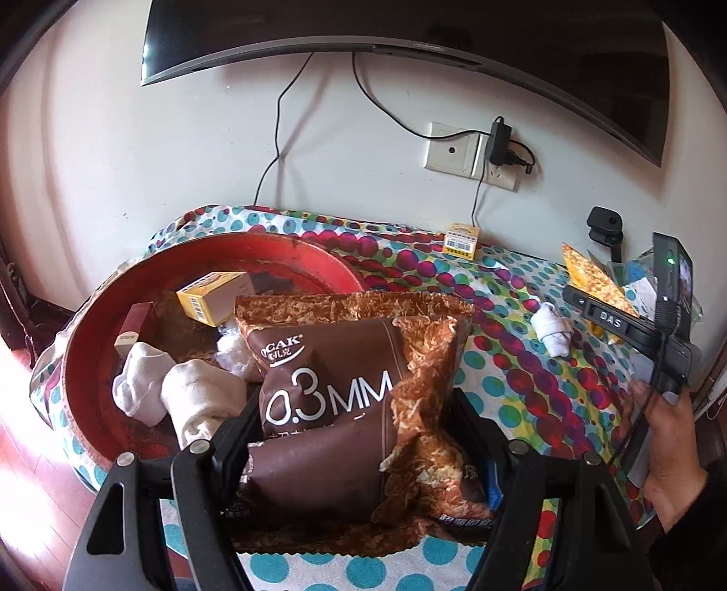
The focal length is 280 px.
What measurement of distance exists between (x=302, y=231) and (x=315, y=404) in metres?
0.372

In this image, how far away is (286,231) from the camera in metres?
0.418

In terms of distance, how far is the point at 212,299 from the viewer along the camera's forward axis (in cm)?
21.0

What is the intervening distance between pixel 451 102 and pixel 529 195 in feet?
0.724

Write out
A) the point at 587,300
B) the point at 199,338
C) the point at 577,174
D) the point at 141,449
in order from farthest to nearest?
the point at 577,174, the point at 199,338, the point at 587,300, the point at 141,449

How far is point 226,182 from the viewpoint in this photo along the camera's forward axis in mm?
468

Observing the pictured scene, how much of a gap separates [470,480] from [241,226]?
47.8cm

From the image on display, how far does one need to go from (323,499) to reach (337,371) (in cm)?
4.0

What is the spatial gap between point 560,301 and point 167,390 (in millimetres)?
509

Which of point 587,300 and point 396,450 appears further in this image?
point 587,300

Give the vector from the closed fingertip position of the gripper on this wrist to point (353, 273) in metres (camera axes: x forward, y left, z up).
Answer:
(0.155, 0.006, 0.076)

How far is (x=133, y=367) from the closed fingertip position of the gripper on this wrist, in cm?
16.7

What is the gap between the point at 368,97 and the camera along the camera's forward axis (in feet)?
1.150

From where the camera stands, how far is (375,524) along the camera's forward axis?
2.42 inches

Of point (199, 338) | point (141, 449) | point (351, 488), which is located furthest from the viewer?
point (199, 338)

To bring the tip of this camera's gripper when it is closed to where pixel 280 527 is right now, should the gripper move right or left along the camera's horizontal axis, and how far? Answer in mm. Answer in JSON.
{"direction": "left", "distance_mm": 21}

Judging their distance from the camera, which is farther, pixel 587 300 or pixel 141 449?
pixel 587 300

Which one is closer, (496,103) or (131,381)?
(131,381)

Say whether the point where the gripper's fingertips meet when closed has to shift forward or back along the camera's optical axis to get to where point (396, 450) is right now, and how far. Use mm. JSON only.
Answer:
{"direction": "back", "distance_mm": 63}

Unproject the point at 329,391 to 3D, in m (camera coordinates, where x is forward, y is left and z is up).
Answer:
(0.083, 0.009, -0.024)

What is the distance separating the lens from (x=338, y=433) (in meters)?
0.072

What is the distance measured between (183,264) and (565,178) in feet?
2.160

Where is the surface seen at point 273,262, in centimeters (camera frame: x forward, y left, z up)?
(35.7, 11.5, 6.9)

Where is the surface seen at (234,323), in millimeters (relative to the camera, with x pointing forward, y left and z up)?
(218, 104, -8)

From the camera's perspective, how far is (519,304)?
1.131ft

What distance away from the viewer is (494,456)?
0.065m

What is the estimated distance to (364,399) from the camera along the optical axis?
83mm
